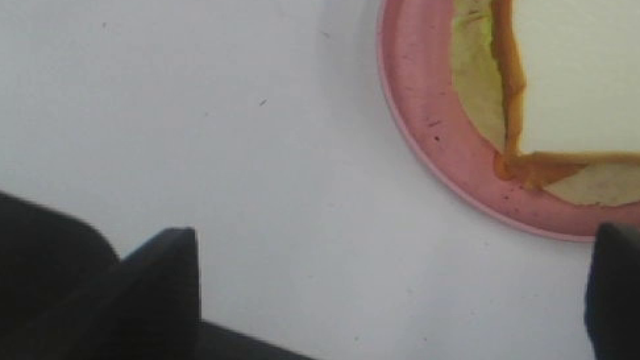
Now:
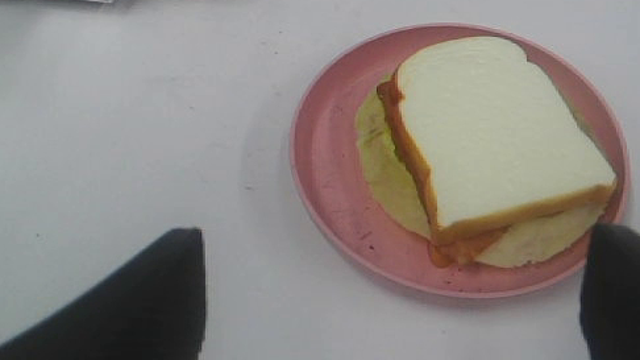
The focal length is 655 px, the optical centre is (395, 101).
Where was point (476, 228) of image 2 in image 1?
[555, 162]
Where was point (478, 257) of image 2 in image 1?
[546, 186]
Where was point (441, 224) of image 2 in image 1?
[521, 150]
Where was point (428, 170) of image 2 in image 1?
[523, 85]
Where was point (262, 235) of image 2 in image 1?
[330, 90]
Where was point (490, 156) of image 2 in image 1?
[596, 87]
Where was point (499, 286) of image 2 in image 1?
[557, 217]
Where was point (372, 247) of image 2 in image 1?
[437, 138]
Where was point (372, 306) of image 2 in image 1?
[422, 197]
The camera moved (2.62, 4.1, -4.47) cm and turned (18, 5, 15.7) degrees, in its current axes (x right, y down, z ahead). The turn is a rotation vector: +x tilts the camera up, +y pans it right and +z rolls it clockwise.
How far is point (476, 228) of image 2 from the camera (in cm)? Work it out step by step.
Same point in image 1: (555, 162)
Lens distortion: small
With the camera's turn undone = (555, 162) rotated by (-18, -5, -15.7) degrees = (545, 335)
Disparity in y = 335 - 228 = 107 px
Pixels from centre = 335 - 101 = 234 px
Depth = (focal length × move down - pixels from centre × move ahead) / disparity = (655 × 4.1 - 234 × (-4.47)) / 107 = (2685.5 - (-1045.98)) / 107 = 3731.48 / 107 = 34.9 cm
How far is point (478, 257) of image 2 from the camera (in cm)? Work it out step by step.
Same point in image 1: (546, 186)
Lens distortion: small
With the camera's turn undone = (546, 186) rotated by (-18, -5, -15.7) degrees = (545, 364)
Disparity in y = 364 - 257 = 107 px
Pixels from centre = 364 - 101 = 263 px
Depth = (focal length × move down - pixels from centre × move ahead) / disparity = (655 × 4.1 - 263 × (-4.47)) / 107 = (2685.5 - (-1175.61)) / 107 = 3861.11 / 107 = 36.1 cm
